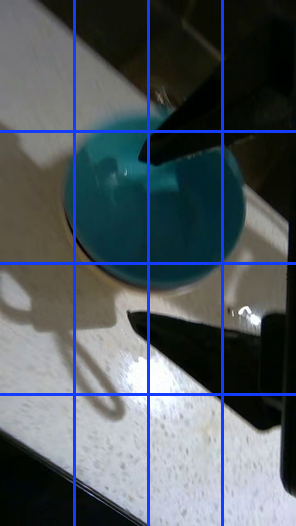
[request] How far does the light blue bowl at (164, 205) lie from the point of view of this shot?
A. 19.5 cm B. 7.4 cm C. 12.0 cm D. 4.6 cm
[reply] A. 19.5 cm
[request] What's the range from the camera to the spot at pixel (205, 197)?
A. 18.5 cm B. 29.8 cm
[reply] A. 18.5 cm
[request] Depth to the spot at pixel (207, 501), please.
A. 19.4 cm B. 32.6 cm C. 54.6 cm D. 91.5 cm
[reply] A. 19.4 cm
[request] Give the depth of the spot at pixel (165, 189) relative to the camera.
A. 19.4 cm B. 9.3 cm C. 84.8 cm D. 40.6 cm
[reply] A. 19.4 cm
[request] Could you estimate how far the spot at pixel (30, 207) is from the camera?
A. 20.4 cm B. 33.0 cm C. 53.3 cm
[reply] A. 20.4 cm
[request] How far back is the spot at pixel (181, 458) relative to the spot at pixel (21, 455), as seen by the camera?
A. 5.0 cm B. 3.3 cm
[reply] B. 3.3 cm
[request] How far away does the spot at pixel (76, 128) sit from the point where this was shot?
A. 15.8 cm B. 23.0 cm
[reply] B. 23.0 cm
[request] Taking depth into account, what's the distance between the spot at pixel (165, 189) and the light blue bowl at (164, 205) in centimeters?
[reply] 1.1 cm
